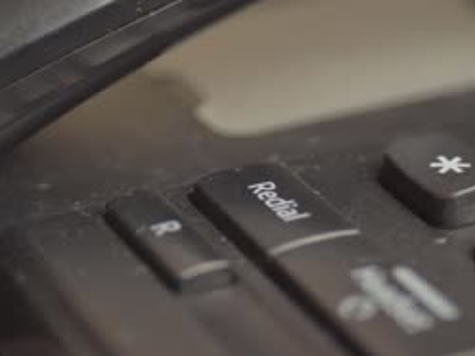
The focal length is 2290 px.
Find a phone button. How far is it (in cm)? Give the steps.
Position in the image: (269, 209)
Edges: (194, 190), (359, 234)
Size in pixels = √((359 − 194)² + (234 − 190)²) = 171 px
Real size ≈ 1.6 cm
Distance = focal length × real size ÷ size in pixels = 2290 × 1.6 ÷ 171 = 21.4 cm
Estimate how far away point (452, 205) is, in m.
0.210
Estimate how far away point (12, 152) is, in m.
0.222
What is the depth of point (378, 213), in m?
0.213
